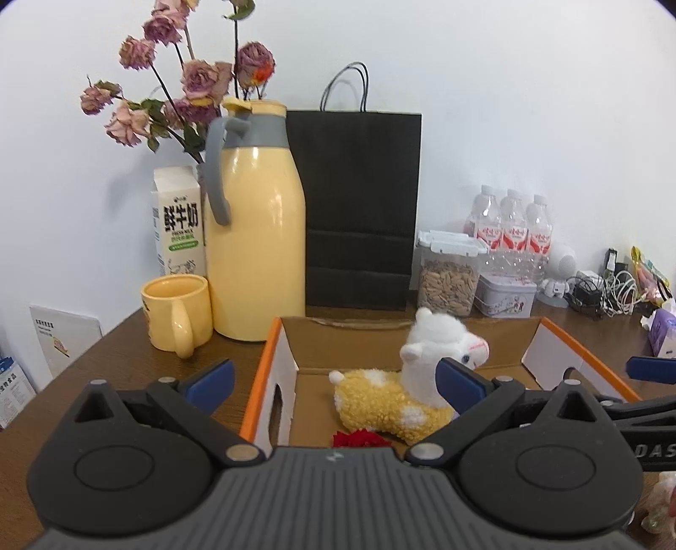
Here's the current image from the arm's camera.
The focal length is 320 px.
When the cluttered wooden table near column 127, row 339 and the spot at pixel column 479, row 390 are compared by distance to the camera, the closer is the spot at pixel column 479, row 390.
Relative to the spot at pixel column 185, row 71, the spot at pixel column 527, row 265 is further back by 22.7 cm.
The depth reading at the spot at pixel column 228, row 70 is 35.7 cm.
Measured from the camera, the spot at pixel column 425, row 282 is 50.9 cm away.
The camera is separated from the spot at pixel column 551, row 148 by 52.5 cm.
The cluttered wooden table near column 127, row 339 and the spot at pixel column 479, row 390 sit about 45.0 cm from each other.
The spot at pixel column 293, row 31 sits 48.2 cm from the camera.
